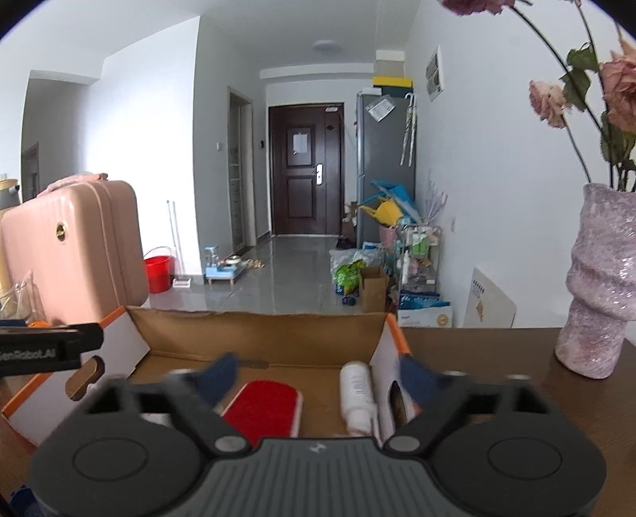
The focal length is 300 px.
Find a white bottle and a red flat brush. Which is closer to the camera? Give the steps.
White bottle: at (358, 394), depth ≈ 25.5 cm
Red flat brush: at (262, 406), depth ≈ 20.9 cm
Comparison: 20.9 < 25.5
Closer: red flat brush
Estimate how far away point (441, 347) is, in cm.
36.7
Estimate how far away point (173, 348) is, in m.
0.340
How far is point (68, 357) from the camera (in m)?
0.115
